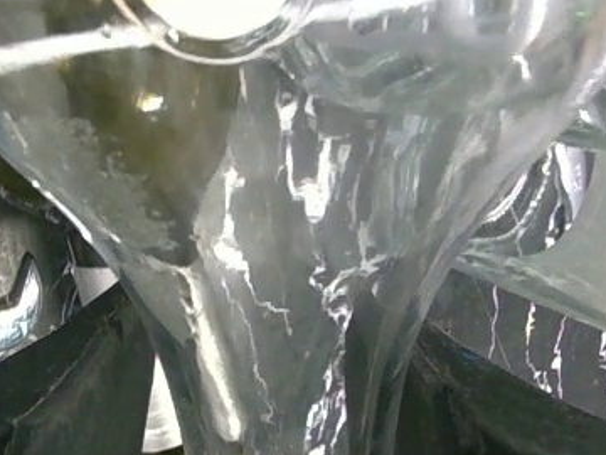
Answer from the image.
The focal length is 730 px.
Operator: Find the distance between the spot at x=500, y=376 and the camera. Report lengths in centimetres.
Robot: 9.6 cm
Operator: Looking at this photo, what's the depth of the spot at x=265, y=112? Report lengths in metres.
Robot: 0.097 m
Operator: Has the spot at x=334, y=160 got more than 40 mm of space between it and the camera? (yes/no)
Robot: yes
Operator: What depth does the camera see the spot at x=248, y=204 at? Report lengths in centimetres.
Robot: 9.9 cm
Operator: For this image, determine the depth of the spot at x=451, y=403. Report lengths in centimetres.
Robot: 8.5 cm
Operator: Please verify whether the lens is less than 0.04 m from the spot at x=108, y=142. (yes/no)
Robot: no
